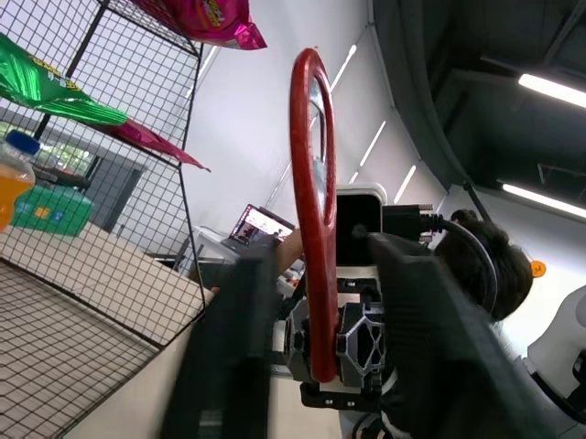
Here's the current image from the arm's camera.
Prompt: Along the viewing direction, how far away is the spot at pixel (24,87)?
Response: 179 mm

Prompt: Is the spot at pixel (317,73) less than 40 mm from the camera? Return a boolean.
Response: false

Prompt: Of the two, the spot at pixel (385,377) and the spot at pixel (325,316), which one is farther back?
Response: the spot at pixel (385,377)

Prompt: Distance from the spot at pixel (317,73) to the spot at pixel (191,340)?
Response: 71 mm

